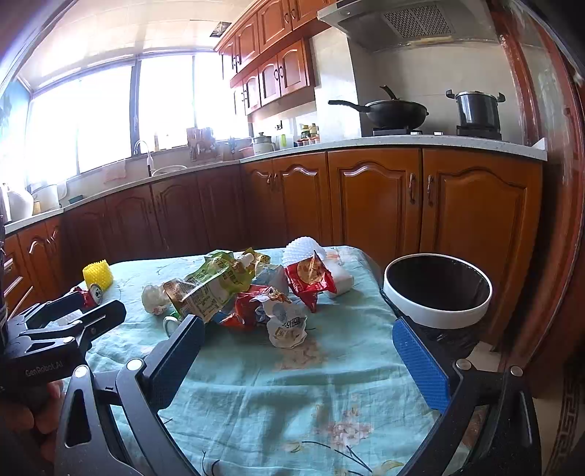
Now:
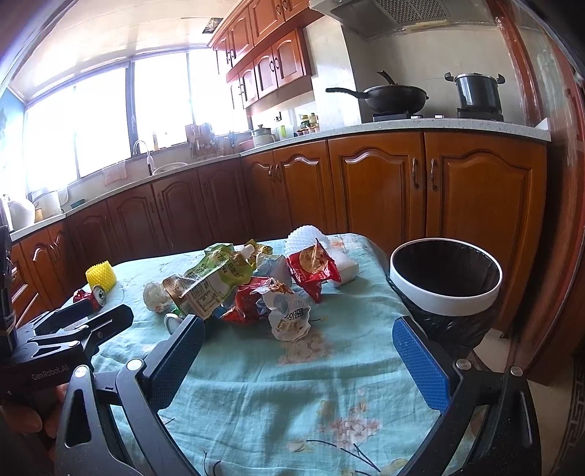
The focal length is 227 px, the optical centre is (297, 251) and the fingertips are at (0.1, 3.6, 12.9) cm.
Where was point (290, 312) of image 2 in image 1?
[287, 320]
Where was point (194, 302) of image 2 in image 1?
[194, 306]
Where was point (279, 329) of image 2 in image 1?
[276, 336]
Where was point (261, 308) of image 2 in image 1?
[260, 315]
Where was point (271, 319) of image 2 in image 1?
[269, 326]
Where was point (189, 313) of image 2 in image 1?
[188, 314]
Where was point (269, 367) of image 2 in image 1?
[266, 372]
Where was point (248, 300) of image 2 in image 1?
[247, 307]
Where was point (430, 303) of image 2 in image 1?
[421, 316]
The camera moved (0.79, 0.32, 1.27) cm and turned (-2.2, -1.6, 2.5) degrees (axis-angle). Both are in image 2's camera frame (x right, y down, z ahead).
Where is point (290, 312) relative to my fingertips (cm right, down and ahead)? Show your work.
Same point in image 1: (287, 320)
Lens distortion: small
Without the rotation = (287, 320) rotated by (2.2, 1.6, -2.5) degrees = (296, 311)
Shift in x = 296 - 290 = 6 px, too small to triangulate
Estimated depth ≈ 25.8 cm
Right of the camera ≈ -0.8 cm
Down from the camera ≈ 7.1 cm
From the fingertips = (right, down, depth) - fingertips = (-0.8, 7.1, 25.8) - (0.1, 3.6, 12.9) = (-0.9, 3.5, 12.9) cm
Between the fingers? no
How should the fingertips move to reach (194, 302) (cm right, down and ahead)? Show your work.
Same point in image 1: (194, 306)
Lens distortion: small
Without the rotation = (194, 306) rotated by (2.2, 1.6, -2.5) degrees = (205, 300)
Shift in x = 205 - 194 = 11 px
Pixels from centre = 205 - 297 = -92 px
Depth = (focal length * move right - pixels from centre * move ahead) / shift = (227 * 0.79 - (-92) * 1.27) / 11 = (179.33 - (-116.84)) / 11 = 296.17 / 11 = 26.9 cm
Right of the camera ≈ -13.5 cm
Down from the camera ≈ 6.6 cm
From the fingertips = (right, down, depth) - fingertips = (-13.5, 6.6, 26.9) - (0.1, 3.6, 12.9) = (-13.6, 3.0, 14.0) cm
Between the fingers? no
